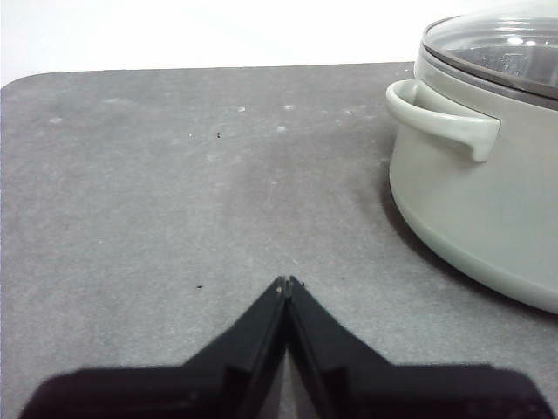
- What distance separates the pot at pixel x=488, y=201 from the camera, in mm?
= 225
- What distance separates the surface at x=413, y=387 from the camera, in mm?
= 53
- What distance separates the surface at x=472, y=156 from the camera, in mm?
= 220
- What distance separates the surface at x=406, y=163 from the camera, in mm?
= 286
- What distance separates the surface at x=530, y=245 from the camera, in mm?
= 217
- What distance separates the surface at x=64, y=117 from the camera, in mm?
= 519
